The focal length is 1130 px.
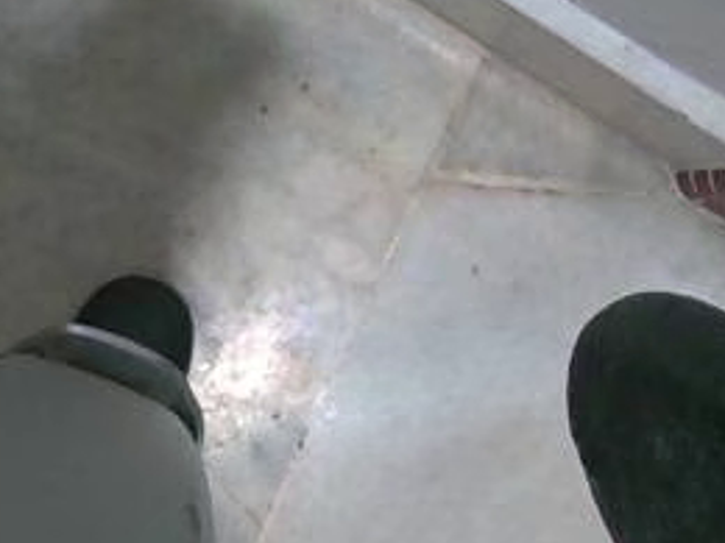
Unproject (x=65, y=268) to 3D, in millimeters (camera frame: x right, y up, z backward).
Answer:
(-165, 2, -609)

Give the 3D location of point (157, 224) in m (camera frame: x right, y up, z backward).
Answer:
(-0.113, 0.027, -0.613)

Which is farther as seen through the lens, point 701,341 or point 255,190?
point 255,190

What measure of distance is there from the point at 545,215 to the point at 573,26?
0.511ft

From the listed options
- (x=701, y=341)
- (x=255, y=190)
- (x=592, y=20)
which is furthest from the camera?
(x=255, y=190)

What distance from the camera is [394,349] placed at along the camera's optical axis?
0.639m

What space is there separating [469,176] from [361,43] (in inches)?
3.73

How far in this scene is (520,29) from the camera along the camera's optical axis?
536 millimetres

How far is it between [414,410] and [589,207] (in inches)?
5.83

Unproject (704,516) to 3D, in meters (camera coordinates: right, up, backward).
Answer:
(0.023, -0.017, -0.082)

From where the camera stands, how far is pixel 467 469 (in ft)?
2.139

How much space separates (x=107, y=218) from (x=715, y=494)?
21.83 inches

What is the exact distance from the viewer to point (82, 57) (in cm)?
59.8

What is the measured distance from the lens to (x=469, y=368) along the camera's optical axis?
2.121 feet

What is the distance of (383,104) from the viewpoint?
624 millimetres

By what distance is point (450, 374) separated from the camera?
645 mm

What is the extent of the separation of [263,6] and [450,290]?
0.187 m

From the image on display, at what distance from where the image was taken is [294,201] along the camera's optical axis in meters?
0.624

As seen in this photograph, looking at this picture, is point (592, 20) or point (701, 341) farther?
point (592, 20)

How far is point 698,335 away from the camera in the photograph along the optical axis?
0.297 ft

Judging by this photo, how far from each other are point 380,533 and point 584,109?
0.261 m

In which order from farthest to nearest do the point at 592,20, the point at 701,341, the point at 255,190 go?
the point at 255,190
the point at 592,20
the point at 701,341
